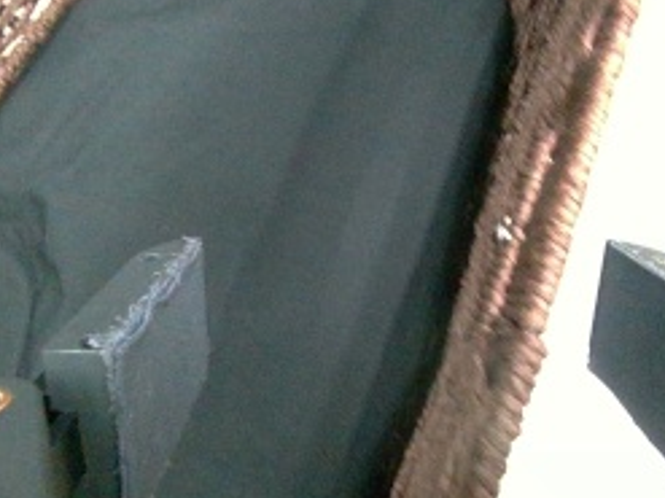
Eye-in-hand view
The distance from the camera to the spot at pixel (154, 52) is 24.2 centimetres.
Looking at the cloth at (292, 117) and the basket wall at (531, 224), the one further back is the cloth.
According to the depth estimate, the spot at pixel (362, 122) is 23.8 centimetres from the camera.
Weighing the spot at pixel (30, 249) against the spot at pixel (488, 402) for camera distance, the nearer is the spot at pixel (488, 402).
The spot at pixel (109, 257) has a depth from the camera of 21.6 centimetres.
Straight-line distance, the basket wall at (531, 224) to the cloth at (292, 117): 11.6 centimetres.
